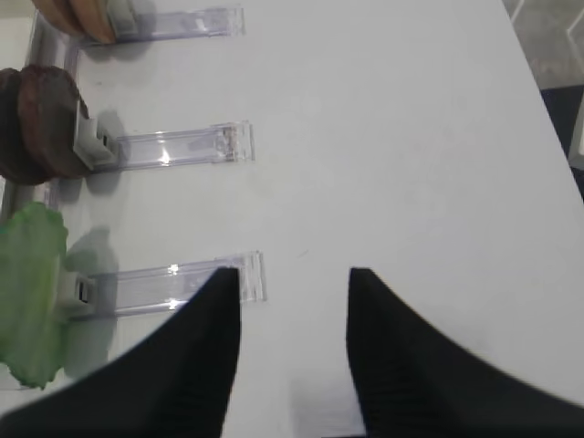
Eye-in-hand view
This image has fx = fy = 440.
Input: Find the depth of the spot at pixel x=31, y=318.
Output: Roughly 10.9 in.
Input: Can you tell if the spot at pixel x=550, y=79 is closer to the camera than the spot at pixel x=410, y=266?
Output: No.
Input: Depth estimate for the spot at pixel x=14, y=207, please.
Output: Roughly 14.8 in.
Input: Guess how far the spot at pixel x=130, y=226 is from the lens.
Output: Roughly 14.6 in.
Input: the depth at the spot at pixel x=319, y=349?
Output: Roughly 13.0 in.
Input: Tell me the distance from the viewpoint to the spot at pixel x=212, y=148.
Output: Roughly 15.7 in.
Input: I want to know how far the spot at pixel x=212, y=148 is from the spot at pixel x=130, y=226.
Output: Roughly 3.8 in.
